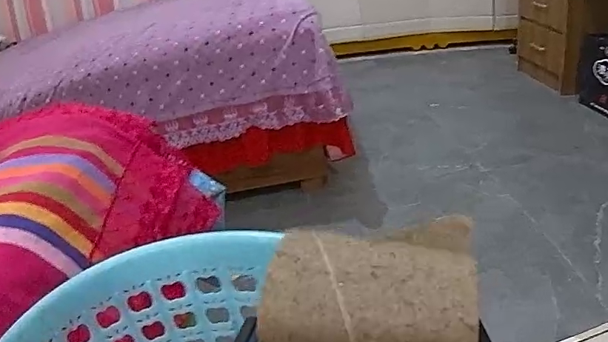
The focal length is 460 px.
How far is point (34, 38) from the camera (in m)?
2.10
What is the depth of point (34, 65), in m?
1.12
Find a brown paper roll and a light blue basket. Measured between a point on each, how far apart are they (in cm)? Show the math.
Brown paper roll: pixel (359, 319), depth ≈ 10.7 cm
Light blue basket: pixel (112, 339), depth ≈ 24.8 cm
Gap in the image plane ≈ 16.4 cm
Depth gap = 24.8 - 10.7 = 14.1 cm
Total distance = √(gap in the image plane² + depth gap²) = √(16.4² + 14.1²) = 21.6 cm
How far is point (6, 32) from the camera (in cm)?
230.9
